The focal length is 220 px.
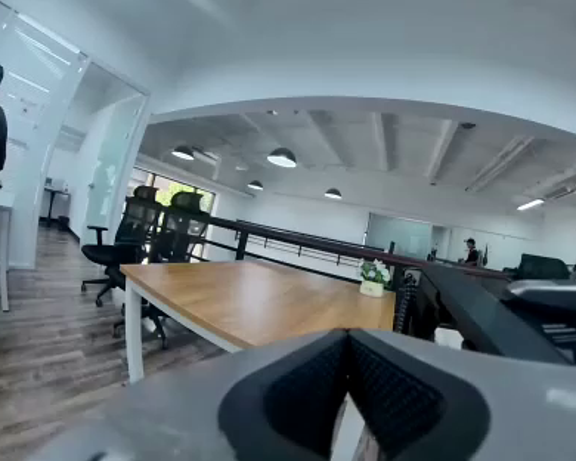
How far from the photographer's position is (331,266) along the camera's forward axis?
732.8 centimetres

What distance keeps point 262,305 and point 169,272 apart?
461mm

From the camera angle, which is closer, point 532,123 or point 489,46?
point 532,123

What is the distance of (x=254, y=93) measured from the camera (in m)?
2.045

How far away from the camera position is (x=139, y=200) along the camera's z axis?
7.880 feet

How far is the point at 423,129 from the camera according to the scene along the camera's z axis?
391.3cm

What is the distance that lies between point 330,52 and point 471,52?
129.8 centimetres

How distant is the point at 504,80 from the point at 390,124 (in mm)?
3505

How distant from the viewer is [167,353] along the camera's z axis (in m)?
1.523

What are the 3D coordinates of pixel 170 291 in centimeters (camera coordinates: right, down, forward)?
(-42.2, 21.7, 77.0)

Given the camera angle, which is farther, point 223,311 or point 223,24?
point 223,24

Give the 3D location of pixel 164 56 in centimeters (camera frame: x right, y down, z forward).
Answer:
(-196.4, -249.4, 268.5)

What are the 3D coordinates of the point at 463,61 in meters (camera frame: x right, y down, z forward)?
(1.353, -1.396, 1.151)

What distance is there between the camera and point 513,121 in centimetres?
100.3

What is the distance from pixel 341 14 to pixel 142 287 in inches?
113.37

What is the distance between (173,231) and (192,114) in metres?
1.670

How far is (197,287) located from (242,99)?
1.983 meters

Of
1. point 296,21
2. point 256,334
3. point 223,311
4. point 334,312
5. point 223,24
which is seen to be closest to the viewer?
point 256,334

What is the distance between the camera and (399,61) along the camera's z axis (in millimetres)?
1406

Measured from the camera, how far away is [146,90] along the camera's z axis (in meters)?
2.714

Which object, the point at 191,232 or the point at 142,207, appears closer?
the point at 191,232

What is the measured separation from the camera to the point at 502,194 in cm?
431.7

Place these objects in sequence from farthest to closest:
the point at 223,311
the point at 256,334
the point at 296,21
the point at 296,21 → the point at 223,311 → the point at 256,334
